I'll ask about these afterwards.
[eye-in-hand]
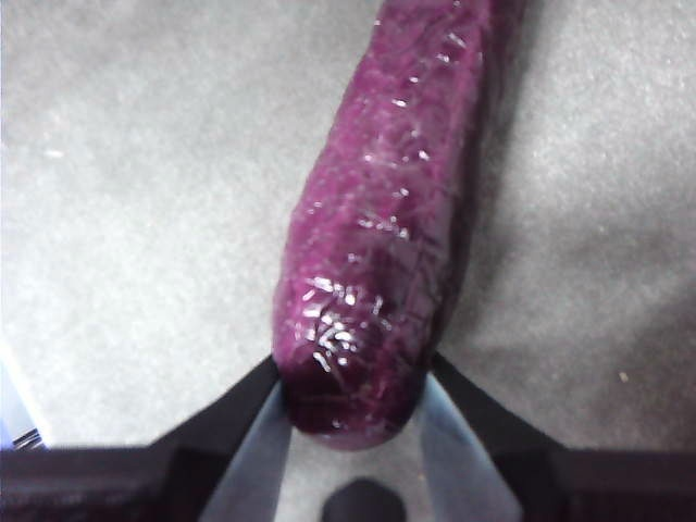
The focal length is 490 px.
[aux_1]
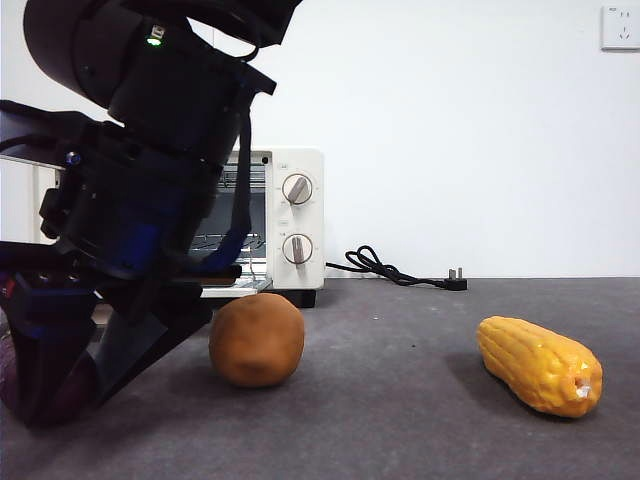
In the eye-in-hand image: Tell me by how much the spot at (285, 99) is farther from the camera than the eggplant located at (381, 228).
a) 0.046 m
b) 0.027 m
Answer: a
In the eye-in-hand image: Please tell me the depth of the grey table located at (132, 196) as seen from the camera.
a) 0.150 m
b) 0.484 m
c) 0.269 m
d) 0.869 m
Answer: a
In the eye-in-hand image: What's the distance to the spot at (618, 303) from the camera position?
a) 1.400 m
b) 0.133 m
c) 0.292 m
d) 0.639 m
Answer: b
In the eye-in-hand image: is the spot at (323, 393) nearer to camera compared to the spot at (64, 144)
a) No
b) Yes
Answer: b
